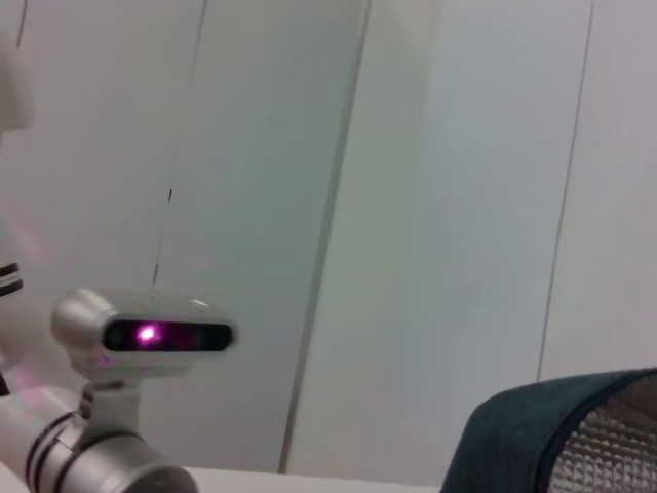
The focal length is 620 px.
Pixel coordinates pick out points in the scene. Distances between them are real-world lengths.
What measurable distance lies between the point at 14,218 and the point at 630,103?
1151mm

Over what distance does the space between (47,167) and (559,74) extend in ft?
3.309

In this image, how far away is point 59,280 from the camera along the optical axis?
129.3 centimetres

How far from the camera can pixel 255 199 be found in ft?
4.414

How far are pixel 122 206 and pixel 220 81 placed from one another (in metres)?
0.334

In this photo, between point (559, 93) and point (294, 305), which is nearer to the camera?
point (559, 93)

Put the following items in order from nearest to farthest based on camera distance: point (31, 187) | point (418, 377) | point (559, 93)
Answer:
point (559, 93)
point (418, 377)
point (31, 187)

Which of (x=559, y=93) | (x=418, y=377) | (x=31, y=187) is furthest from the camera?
(x=31, y=187)

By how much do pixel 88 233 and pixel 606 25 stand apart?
1034mm

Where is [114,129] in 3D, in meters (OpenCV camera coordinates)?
(-0.456, -0.246, 1.291)

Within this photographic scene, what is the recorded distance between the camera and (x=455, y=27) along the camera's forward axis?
968 millimetres

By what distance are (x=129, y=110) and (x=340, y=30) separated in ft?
1.577

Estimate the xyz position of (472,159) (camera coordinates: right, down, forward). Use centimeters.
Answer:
(19.0, -12.4, 86.4)

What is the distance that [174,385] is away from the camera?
1.344 meters

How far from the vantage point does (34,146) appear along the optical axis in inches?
50.04

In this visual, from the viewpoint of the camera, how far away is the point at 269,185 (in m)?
1.350

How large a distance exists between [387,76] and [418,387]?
0.599 m

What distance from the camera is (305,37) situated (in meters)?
1.351

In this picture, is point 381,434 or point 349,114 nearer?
point 381,434

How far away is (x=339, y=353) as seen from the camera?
1180 millimetres

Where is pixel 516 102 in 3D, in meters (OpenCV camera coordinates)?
(0.230, -0.186, 0.794)

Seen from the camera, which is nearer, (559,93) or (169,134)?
(559,93)

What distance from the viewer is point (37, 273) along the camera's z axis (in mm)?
1289
